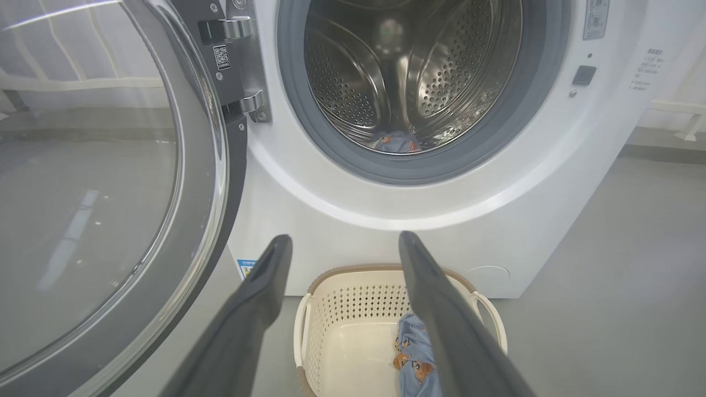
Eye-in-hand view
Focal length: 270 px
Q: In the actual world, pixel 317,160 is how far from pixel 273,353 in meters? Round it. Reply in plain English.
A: Roughly 0.36 m.
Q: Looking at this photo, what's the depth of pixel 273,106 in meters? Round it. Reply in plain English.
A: Around 0.34 m.
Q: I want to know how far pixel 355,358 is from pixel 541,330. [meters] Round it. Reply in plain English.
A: It comes to 0.37 m.
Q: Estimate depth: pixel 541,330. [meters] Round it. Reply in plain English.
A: 0.53 m from the camera.
